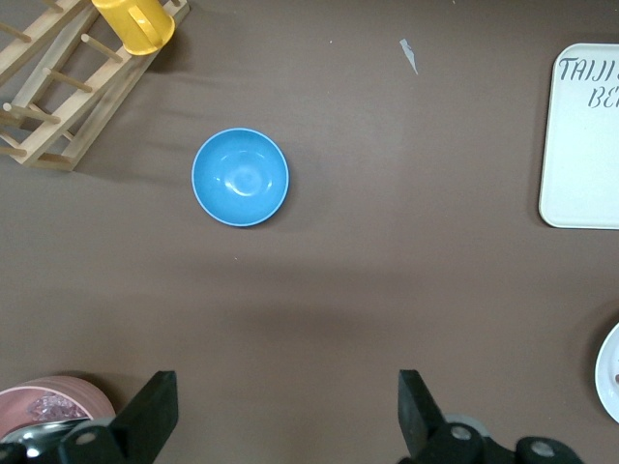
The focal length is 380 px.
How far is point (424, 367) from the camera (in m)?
0.596
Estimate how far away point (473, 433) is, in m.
0.101
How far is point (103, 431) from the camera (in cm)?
10.8
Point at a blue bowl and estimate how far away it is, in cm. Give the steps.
Position in the image: (239, 173)
Edges: (205, 142), (275, 212)
Size in pixels = sqrt((275 - 205)^2 + (212 - 142)^2) = 99 px
Physical size ≈ 13.5 cm
Distance = focal length * physical size / size in pixels = 380 * 13.5 / 99 = 51.8 cm
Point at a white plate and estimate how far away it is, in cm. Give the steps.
Position in the image: (578, 195)
Edges: (579, 43), (579, 227)
Size in pixels = 227 - 43 = 184 px
Physical size ≈ 26.6 cm
Distance = focal length * physical size / size in pixels = 380 * 26.6 / 184 = 54.9 cm
